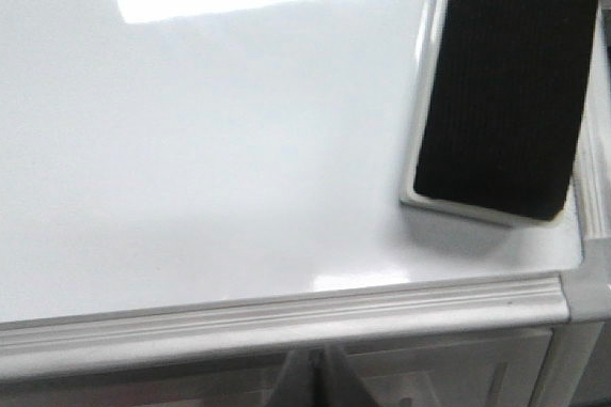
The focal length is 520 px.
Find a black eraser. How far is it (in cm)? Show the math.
Pixel: (503, 100)
Edge pixels: (421, 89), (582, 118)
Span in pixels = sqrt((582 - 421)^2 + (118 - 89)^2) = 164 px
True span ≈ 5.3 cm
Distance from the camera = focal length * true span / span in pixels = 520 * 5.3 / 164 = 16.8 cm
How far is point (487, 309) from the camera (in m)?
0.19
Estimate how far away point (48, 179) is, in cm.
18.6
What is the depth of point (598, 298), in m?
0.19
